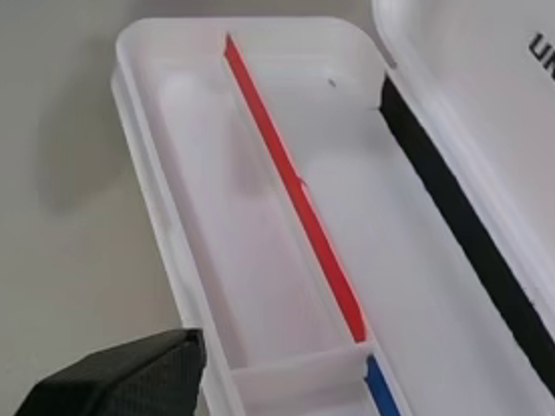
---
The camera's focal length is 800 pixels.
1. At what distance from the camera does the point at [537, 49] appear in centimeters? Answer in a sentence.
In this image, the depth of the point at [537, 49] is roughly 22.2 cm.
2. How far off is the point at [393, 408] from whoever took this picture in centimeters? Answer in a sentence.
The z-distance from the camera to the point at [393, 408] is 20.1 cm.
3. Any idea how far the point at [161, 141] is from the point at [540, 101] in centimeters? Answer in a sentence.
The vector from the point at [161, 141] to the point at [540, 101] has a length of 11.9 cm.
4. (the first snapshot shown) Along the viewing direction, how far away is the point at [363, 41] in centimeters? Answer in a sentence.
The point at [363, 41] sits 30.2 cm from the camera.
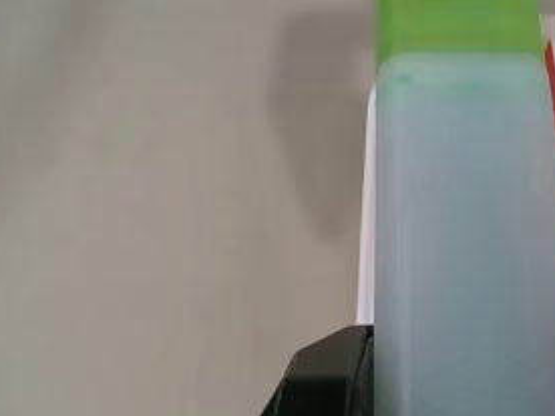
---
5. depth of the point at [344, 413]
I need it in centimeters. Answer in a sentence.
The range from the camera to the point at [344, 413] is 7.2 cm.
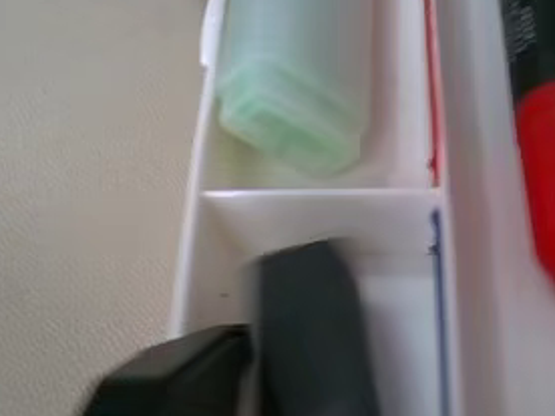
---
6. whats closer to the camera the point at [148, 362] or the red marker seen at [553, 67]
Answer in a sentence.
Of the red marker seen at [553, 67] and the point at [148, 362], the one nearer the lens is the point at [148, 362].
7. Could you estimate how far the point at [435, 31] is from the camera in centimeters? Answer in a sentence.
The point at [435, 31] has a depth from the camera of 16.0 cm.
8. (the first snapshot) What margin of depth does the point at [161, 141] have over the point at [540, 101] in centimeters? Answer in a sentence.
Subtracting the depth of the point at [540, 101] from that of the point at [161, 141] gives 4.4 cm.
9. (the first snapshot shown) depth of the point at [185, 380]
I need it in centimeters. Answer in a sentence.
Looking through the camera, the point at [185, 380] is about 9.8 cm away.
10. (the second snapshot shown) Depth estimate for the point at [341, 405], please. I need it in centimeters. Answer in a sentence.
Relative to the camera, the point at [341, 405] sits at a depth of 7.4 cm.
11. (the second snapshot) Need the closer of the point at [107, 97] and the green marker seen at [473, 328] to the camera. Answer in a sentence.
Out of the point at [107, 97] and the green marker seen at [473, 328], closest to the camera is the green marker seen at [473, 328].
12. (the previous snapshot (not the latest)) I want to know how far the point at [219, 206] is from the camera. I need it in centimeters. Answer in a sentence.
The distance from the camera to the point at [219, 206] is 17.6 cm.
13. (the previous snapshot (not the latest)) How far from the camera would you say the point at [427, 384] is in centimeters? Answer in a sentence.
The distance from the camera to the point at [427, 384] is 8.6 cm.
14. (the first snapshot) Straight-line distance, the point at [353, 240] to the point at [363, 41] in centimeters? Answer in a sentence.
The estimated distance from the point at [363, 41] to the point at [353, 240] is 9.1 cm.
